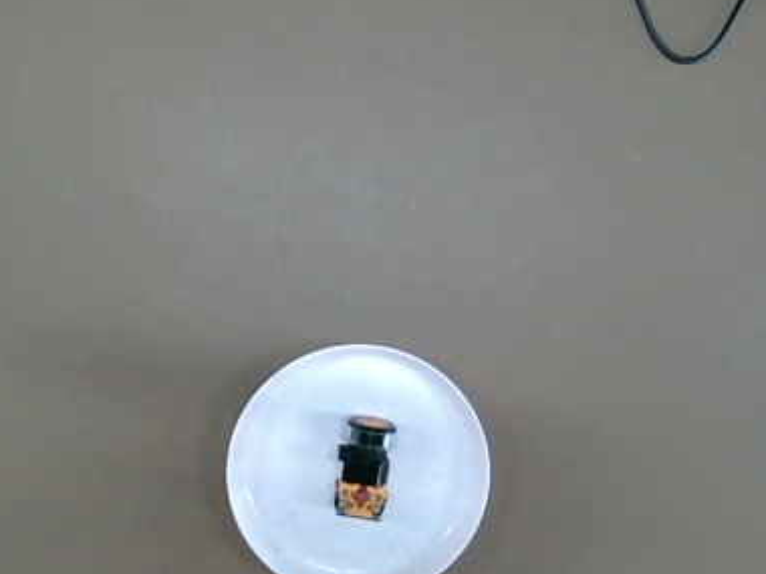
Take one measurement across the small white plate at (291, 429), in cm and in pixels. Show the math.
True span ≈ 18.6 cm
Edges: (226, 473), (488, 473)
Span in pixels = 488 - 226 = 262 px
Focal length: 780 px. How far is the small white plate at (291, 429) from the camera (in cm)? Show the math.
Depth = focal length * true span / span in pixels = 780 * 18.6 / 262 = 55.4 cm
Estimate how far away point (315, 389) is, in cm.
55.7
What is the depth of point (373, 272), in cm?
55.4
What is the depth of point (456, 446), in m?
0.558
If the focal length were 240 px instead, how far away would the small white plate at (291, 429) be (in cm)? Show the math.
Depth = focal length * true span / span in pixels = 240 * 18.6 / 262 = 17.0 cm
